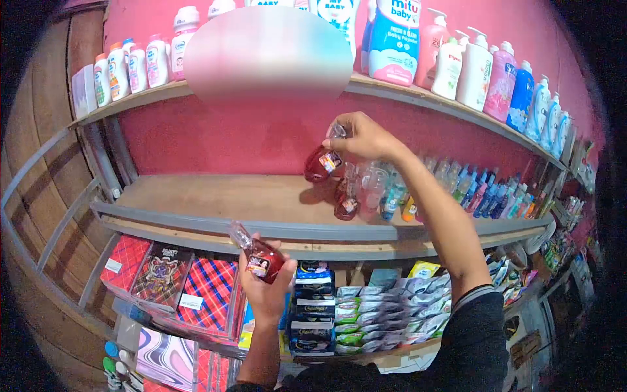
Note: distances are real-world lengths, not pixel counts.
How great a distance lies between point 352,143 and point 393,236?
0.230m

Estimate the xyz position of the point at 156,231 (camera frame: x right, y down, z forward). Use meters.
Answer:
(-0.403, 0.098, 0.427)

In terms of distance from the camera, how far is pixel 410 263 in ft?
2.349

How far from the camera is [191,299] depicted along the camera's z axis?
0.499 metres

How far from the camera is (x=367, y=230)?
39.7 cm

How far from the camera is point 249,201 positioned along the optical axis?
55.6 cm

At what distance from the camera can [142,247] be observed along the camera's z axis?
556mm

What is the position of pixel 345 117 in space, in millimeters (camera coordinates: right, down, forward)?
(70, -137, 330)

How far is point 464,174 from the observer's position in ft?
1.623

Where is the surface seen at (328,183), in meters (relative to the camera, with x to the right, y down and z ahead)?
(0.074, -0.038, 0.635)

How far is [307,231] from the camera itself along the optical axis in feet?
1.309

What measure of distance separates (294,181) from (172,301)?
544mm

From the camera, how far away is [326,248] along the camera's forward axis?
445 millimetres

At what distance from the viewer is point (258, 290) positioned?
0.912ft

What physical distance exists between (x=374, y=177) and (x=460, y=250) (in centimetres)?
27.2
